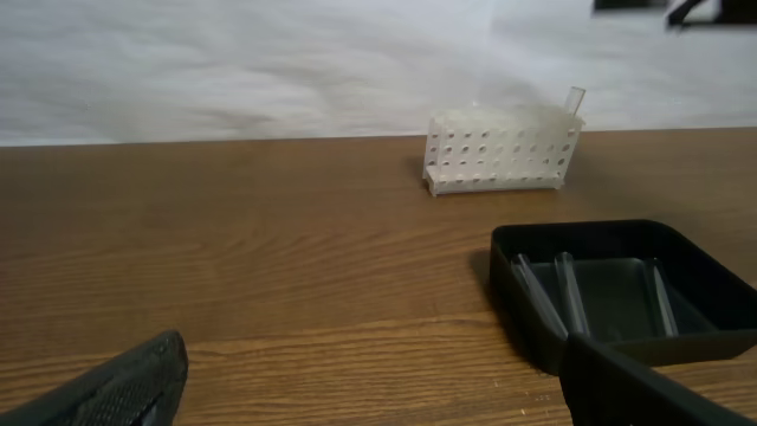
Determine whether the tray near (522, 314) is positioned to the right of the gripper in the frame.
Yes
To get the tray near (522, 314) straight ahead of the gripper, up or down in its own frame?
Move down.
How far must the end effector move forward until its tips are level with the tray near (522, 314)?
161 millimeters along the approach axis.
